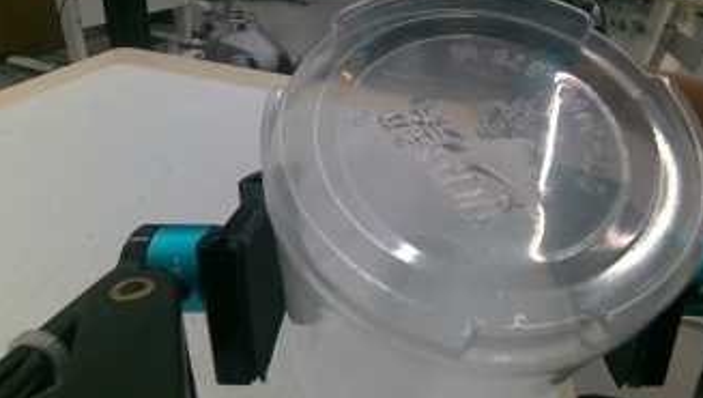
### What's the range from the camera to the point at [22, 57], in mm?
That's 2160 mm.

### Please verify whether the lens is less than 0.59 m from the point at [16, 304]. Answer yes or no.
yes

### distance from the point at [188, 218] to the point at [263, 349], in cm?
Best guess: 28.8 cm.

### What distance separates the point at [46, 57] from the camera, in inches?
89.0 in or so.

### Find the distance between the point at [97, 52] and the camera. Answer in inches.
Its depth is about 89.3 in.

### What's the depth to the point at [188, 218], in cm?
The point at [188, 218] sits about 35.4 cm away.

